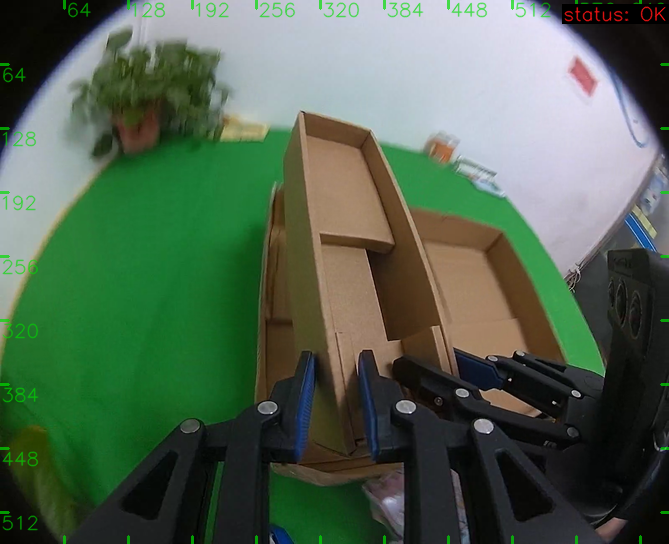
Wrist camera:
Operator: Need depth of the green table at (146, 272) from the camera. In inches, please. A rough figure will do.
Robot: 12 inches
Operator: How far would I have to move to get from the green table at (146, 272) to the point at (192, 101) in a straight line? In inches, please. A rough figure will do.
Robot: 19 inches
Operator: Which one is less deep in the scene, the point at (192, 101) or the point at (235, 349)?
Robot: the point at (235, 349)
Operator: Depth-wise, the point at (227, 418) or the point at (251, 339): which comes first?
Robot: the point at (227, 418)
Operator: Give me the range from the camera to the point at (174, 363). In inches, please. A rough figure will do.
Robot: 10 inches
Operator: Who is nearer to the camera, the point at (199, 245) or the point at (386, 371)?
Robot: the point at (386, 371)
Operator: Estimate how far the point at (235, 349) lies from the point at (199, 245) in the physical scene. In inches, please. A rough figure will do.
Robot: 7 inches
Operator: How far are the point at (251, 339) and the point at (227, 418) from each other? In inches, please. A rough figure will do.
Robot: 4 inches
